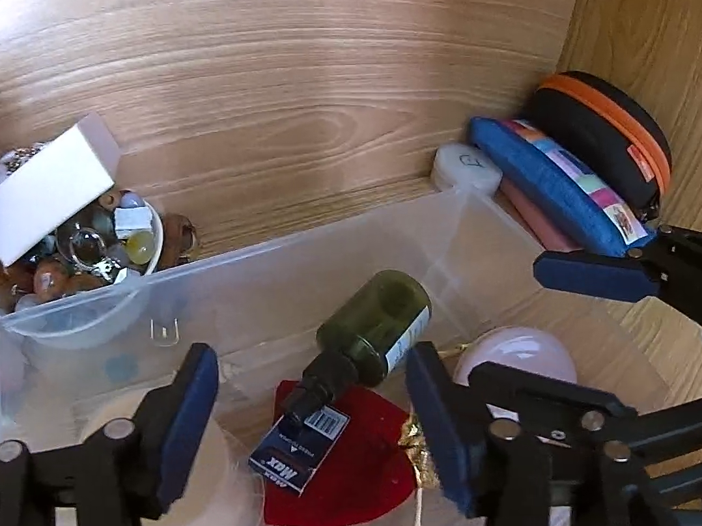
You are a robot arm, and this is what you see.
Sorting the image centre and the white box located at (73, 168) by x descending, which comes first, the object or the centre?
the centre
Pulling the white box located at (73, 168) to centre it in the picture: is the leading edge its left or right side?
right
